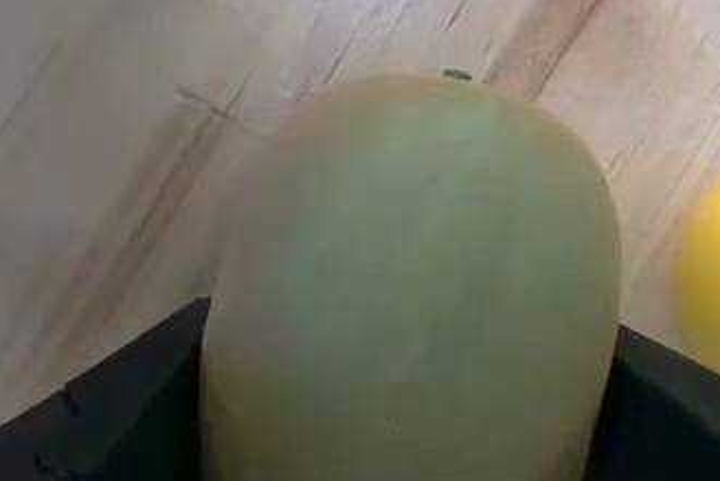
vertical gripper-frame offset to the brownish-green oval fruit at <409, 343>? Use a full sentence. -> On the wrist cam picture, the brownish-green oval fruit at <409, 343> is away from where the fingers aim, vertically, by 1.7 cm up.
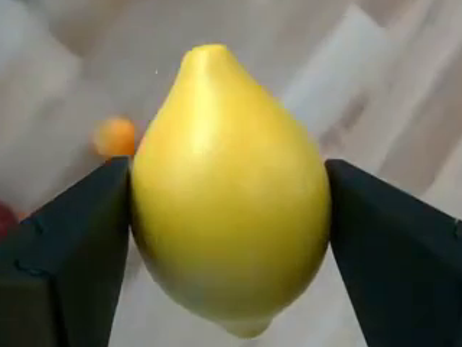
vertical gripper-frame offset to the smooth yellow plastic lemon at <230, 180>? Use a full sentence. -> On the wrist cam picture, the smooth yellow plastic lemon at <230, 180> is away from where the fingers aim, vertically, by 1.4 cm up.
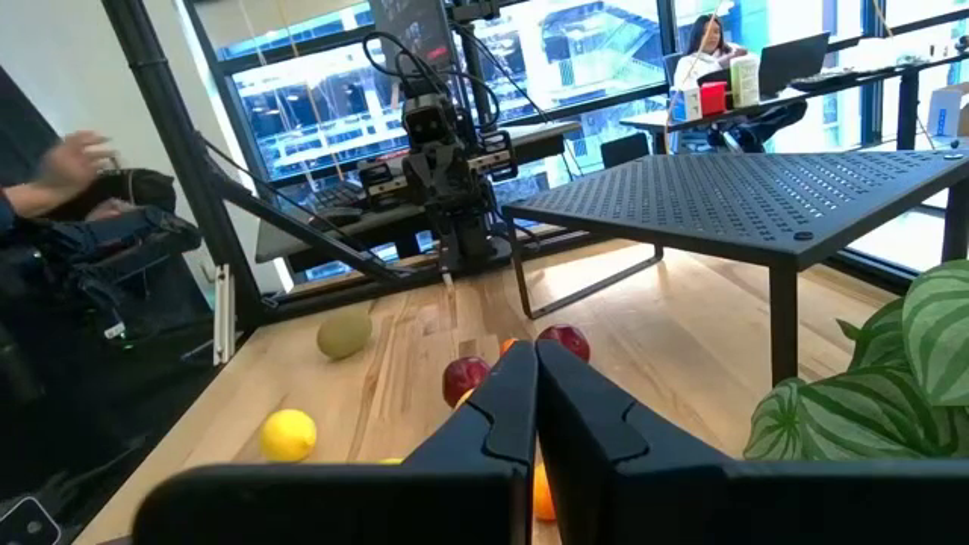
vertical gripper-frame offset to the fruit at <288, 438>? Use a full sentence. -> On the wrist cam picture, the fruit at <288, 438> is away from where the fingers aim, vertically, by 20.9 cm down.
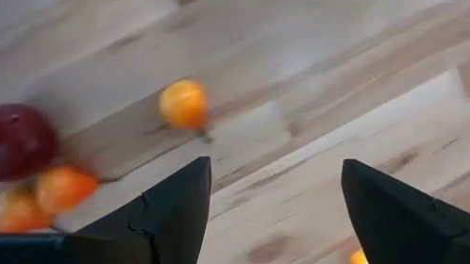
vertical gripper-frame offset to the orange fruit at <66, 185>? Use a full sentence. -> On the wrist cam picture, the orange fruit at <66, 185> is away from where the fingers aim, vertically, by 5.4 cm down.
